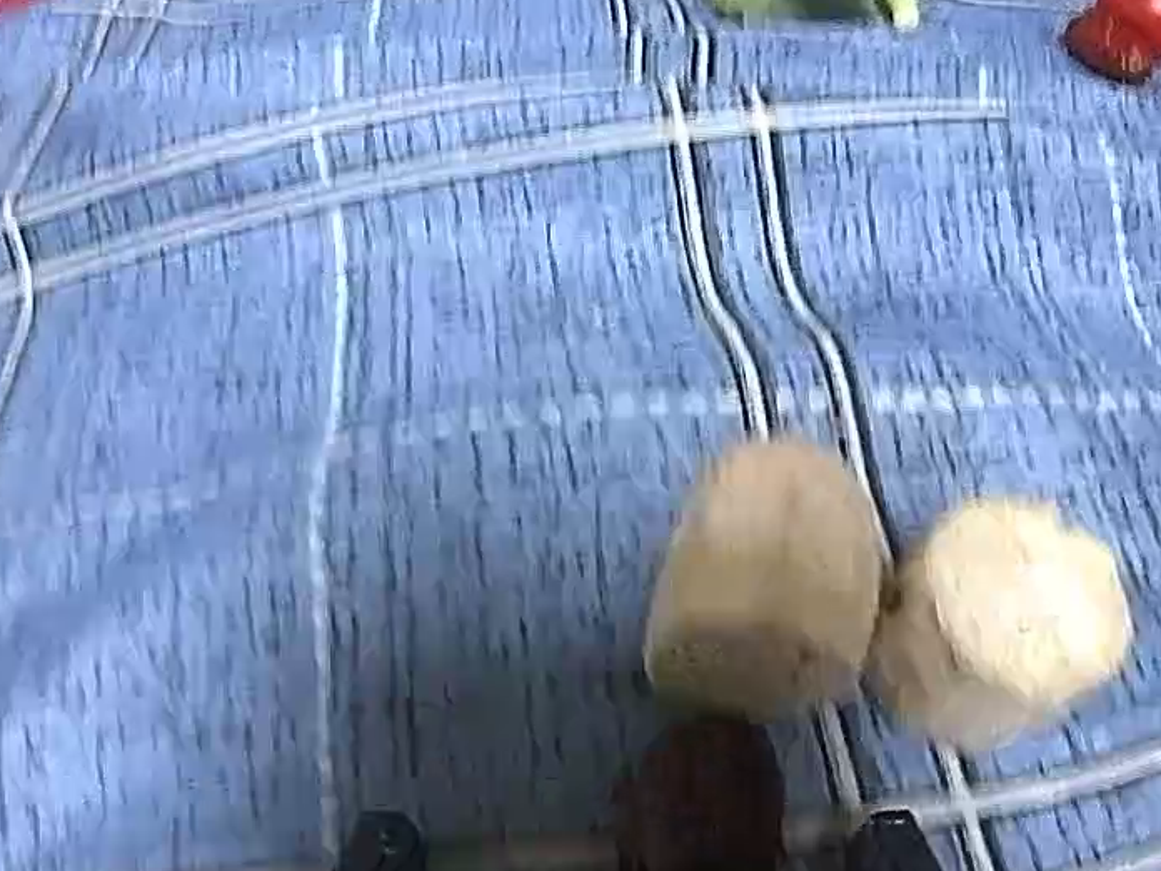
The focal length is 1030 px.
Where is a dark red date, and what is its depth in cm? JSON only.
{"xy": [703, 821], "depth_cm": 11.6}
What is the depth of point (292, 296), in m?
0.185
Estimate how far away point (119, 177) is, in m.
0.191
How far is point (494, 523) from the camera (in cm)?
15.3
